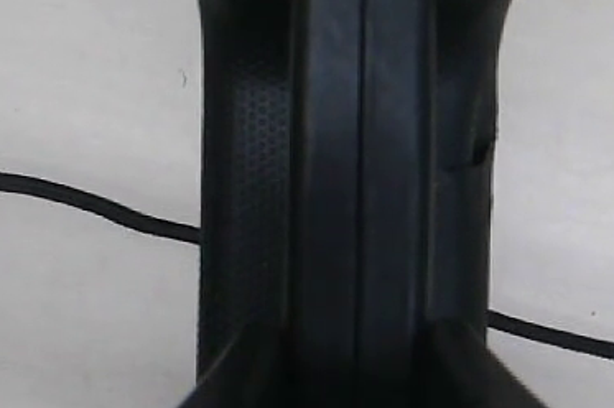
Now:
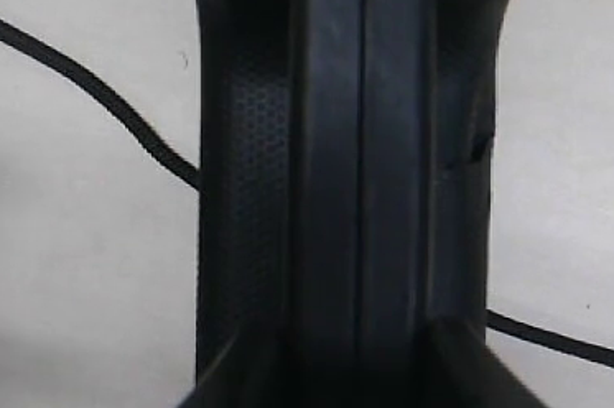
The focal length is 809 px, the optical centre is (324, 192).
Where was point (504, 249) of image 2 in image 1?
[508, 257]
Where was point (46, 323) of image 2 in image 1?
[52, 344]
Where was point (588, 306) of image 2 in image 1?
[594, 312]
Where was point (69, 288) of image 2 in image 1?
[74, 308]
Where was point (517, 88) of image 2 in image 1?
[516, 96]
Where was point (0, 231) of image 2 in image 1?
[4, 253]
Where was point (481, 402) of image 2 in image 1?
on the gripper
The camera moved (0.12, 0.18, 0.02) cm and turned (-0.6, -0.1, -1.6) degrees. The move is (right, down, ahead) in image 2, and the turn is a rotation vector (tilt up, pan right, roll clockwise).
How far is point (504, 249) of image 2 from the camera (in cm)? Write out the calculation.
In image 1: (508, 257)
Lens distortion: small
Without the rotation = (508, 257) rotated by (0.6, 0.1, 1.6) degrees = (508, 254)
Disparity in y = 254 - 249 = 5 px, too small to triangulate
Estimated depth ~ 33.1 cm
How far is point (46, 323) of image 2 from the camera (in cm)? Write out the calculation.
In image 1: (52, 344)
Lens distortion: small
Without the rotation = (52, 344) rotated by (0.6, 0.1, 1.6) degrees = (50, 328)
Disparity in y = 328 - 323 = 5 px, too small to triangulate
Estimated depth ~ 33.7 cm
